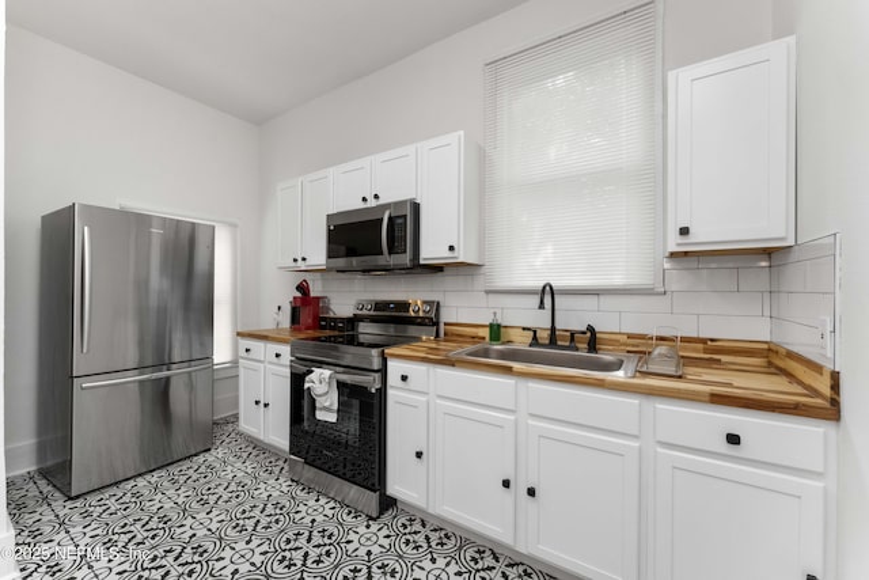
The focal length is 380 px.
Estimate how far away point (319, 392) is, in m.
2.299
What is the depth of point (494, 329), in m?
2.414
